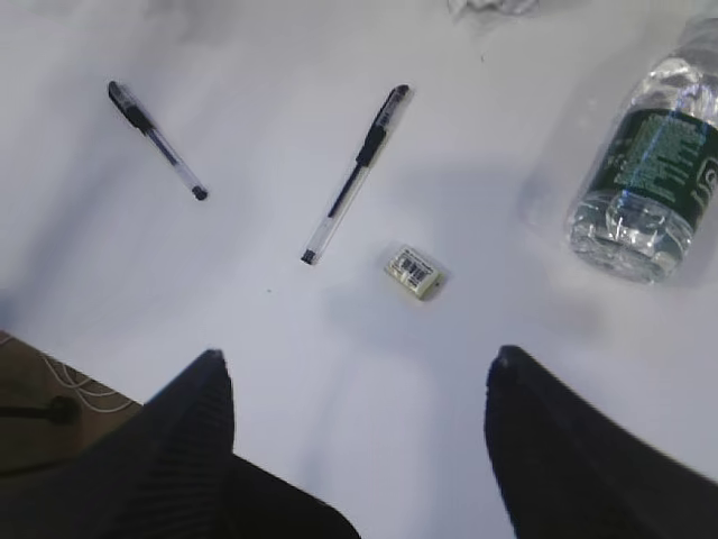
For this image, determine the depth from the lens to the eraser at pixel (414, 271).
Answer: 35.9 centimeters
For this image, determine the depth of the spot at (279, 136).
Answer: 43.4 centimeters
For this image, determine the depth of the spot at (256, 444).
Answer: 36.1 centimeters
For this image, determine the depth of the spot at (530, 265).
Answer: 35.2 centimeters
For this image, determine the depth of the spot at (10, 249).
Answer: 46.9 centimeters
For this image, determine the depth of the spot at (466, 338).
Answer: 34.8 centimeters
